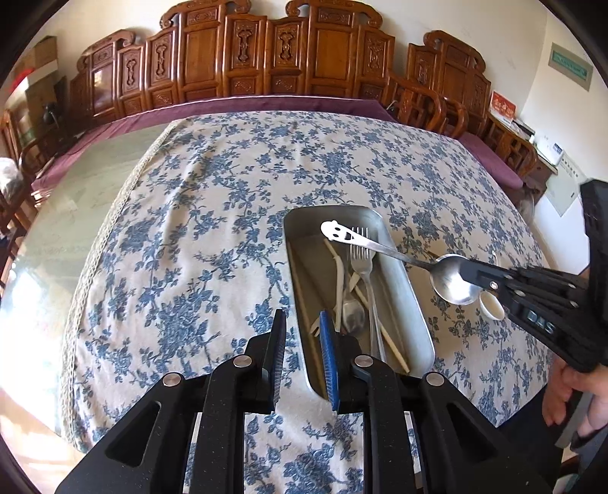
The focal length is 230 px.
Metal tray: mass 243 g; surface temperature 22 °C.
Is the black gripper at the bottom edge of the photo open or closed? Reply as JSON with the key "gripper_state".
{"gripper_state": "open"}
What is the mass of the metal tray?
The metal tray has a mass of 243 g.
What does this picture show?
Black grippers are at work over a table with a blue and white floral cloth, one of them holding a metal spoon above a tray of utensils, with carved wooden seating behind.
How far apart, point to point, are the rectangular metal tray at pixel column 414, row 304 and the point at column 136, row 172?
~54.2 centimeters
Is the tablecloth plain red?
No, it isn't.
